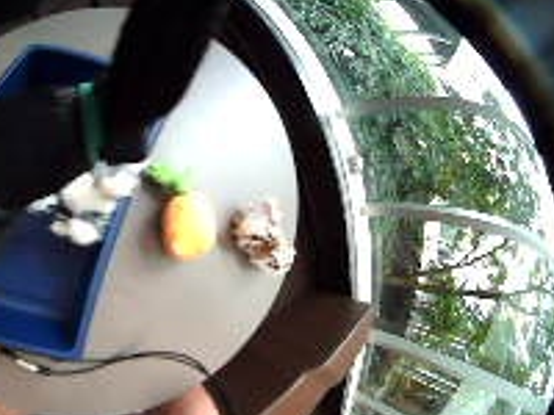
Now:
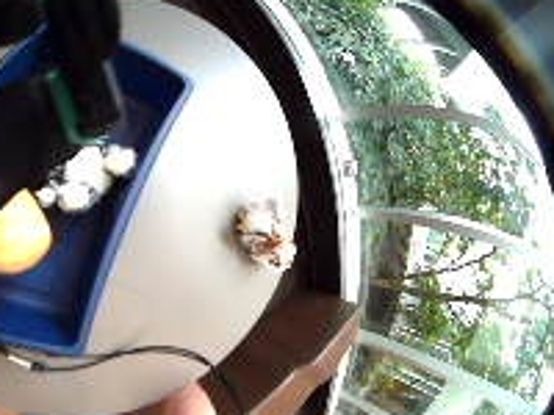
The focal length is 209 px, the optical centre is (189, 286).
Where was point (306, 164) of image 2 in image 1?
[307, 164]
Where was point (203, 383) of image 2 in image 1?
[208, 386]
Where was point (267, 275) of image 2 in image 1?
[267, 278]
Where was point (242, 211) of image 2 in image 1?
[237, 216]
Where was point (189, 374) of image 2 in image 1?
[191, 378]
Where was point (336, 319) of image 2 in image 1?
[347, 320]
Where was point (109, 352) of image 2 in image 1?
[108, 357]
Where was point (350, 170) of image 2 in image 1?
[356, 167]
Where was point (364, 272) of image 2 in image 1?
[376, 270]
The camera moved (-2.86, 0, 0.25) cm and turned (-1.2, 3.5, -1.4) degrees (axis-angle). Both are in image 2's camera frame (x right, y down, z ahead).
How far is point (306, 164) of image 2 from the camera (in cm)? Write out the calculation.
Same point in image 1: (307, 164)
Lens distortion: too large to triangulate
Depth ≈ 106.0 cm
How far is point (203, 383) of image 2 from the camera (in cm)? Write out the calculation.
Same point in image 1: (208, 386)
Lens distortion: too large to triangulate
Depth ≈ 91.5 cm
